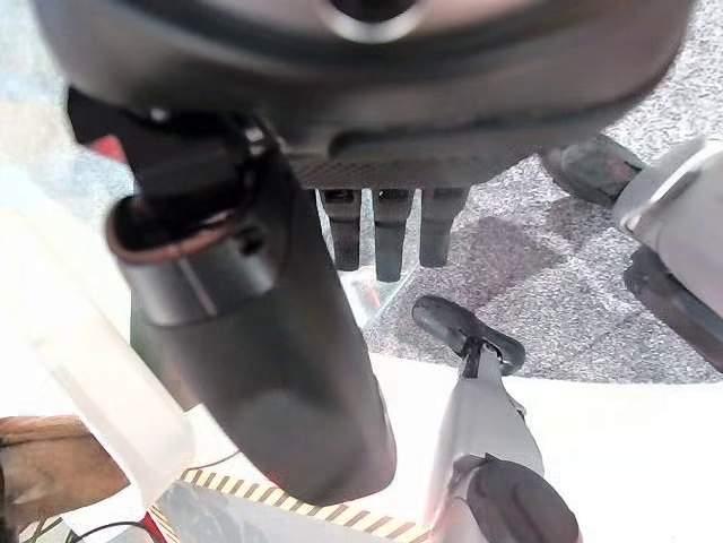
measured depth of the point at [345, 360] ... 93 millimeters
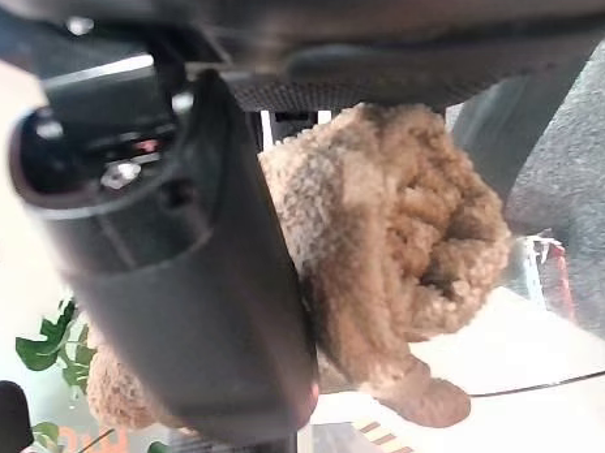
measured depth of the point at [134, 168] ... 62 millimeters
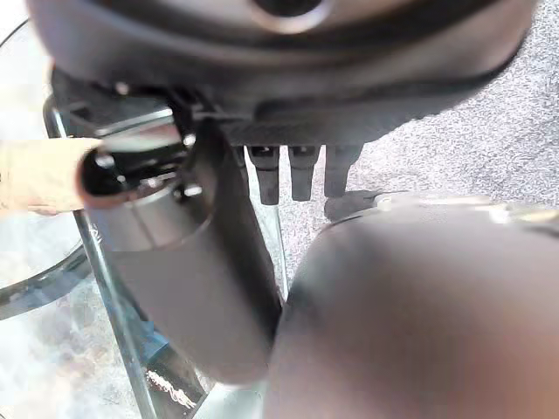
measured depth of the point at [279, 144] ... 82 millimeters
